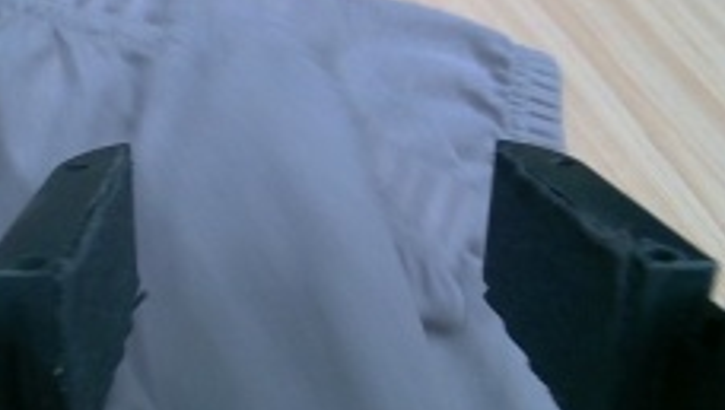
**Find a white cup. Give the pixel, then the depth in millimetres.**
I don't see the white cup anywhere in the frame.

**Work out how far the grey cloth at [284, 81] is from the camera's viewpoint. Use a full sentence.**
The depth of the grey cloth at [284, 81] is 239 millimeters.

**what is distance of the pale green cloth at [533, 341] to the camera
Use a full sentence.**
I can't see the pale green cloth here.

